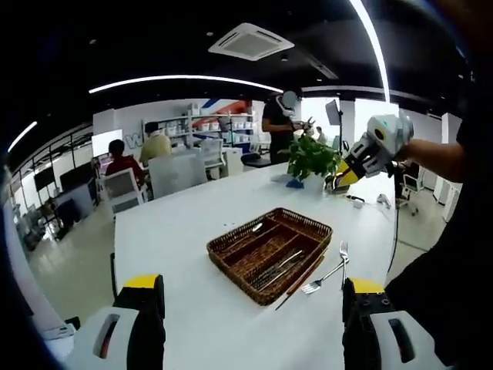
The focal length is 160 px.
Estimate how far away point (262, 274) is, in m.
0.406
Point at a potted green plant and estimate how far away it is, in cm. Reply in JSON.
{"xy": [311, 154], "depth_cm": 82.9}
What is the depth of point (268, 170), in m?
1.448
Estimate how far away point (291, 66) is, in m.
3.148
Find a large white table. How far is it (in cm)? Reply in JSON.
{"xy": [200, 232], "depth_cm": 59.8}
